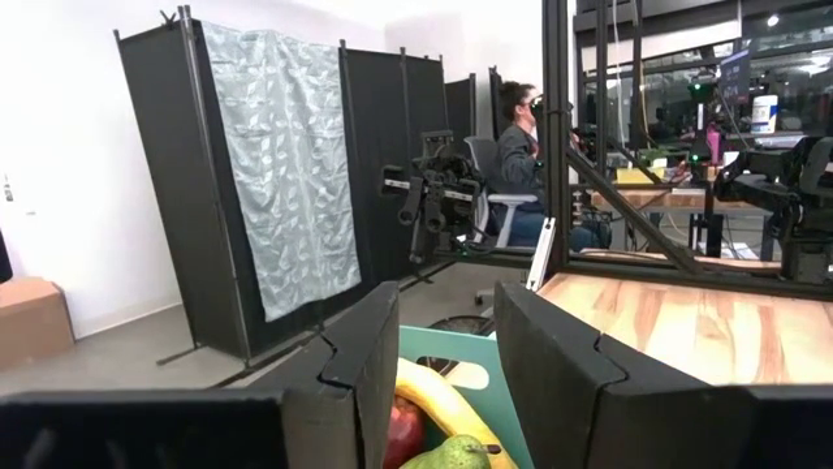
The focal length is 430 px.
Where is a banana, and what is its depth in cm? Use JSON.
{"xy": [423, 386], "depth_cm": 30.0}
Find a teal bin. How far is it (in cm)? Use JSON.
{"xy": [423, 343], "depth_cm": 34.0}
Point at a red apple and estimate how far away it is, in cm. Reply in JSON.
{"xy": [406, 429], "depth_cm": 28.4}
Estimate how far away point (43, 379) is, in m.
2.053
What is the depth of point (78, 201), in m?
2.362
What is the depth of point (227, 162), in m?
1.916
